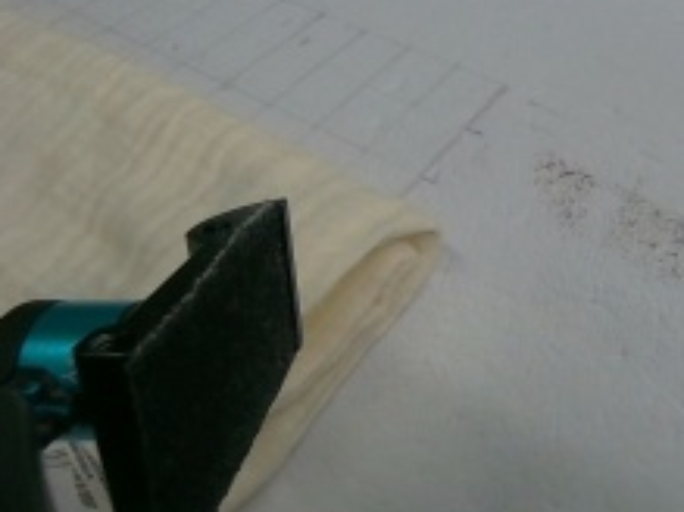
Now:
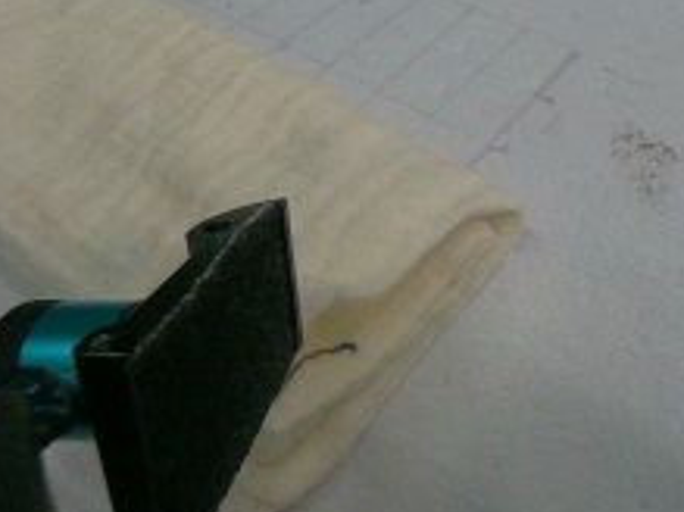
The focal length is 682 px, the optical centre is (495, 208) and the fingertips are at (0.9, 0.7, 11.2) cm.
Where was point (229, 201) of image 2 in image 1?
[167, 234]
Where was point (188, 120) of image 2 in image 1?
[126, 170]
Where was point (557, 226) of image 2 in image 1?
[482, 250]
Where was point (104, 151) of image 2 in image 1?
[47, 203]
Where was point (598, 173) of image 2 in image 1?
[521, 199]
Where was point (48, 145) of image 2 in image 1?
out of view
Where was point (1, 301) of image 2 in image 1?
out of view
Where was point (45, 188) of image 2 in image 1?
out of view
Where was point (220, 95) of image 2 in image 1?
[155, 142]
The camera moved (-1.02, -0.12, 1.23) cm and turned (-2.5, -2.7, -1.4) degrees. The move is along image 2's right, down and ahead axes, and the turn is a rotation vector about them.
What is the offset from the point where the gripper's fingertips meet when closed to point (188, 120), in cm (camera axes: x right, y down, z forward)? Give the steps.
Same point in image 1: (126, 170)
Lens distortion: small, but the parallax is too slight for a reliable depth
Depth ≈ 15.8 cm
Right of the camera = (x - centre x) * depth / focal length = (188 - 495) * 15.8 / 682 = -7.1 cm
Down from the camera = (y - centre y) * depth / focal length = (120 - 208) * 15.8 / 682 = -2.0 cm
Offset = (right, down, depth) - fingertips = (-7.1, -2.0, 15.8) - (0.9, 0.7, 11.2) = (-8.0, -2.7, 4.6) cm
Is that point where the fingertips would close? no
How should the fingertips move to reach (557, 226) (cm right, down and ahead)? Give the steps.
Same point in image 1: (482, 250)
Lens distortion: small
Corrected for the turn = (482, 250) rotated by (2.5, 2.7, 1.4) degrees = (513, 220)
Parallax in x = 513 - 557 = -44 px
Pixels from centre = 513 - 495 = 18 px
Depth = (focal length * move right - pixels from centre * move ahead) / parallax = (682 * (-1.02) - 18 * 1.23) / (-44) = (-695.64 - 22.14) / (-44) = -717.78 / (-44) = 16.3 cm
Right of the camera = (x - centre x) * depth / focal length = (557 - 495) * 16.3 / 682 = 1.5 cm
Down from the camera = (y - centre y) * depth / focal length = (226 - 208) * 16.3 / 682 = 0.4 cm
Offset = (right, down, depth) - fingertips = (1.5, 0.4, 16.3) - (0.9, 0.7, 11.2) = (0.6, -0.3, 5.1) cm
Is that point where the fingertips would close? no
